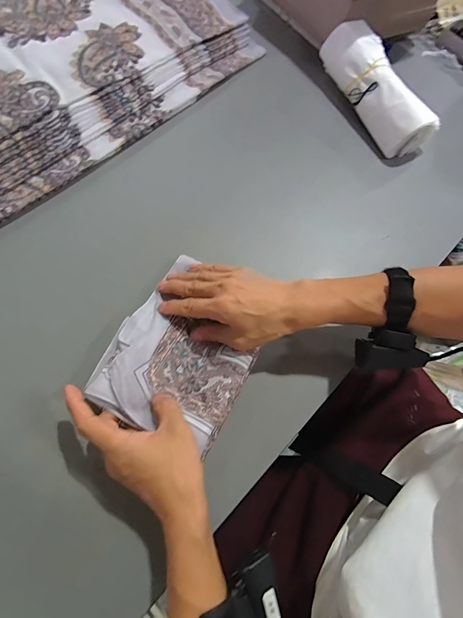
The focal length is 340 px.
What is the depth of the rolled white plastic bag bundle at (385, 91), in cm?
54.6
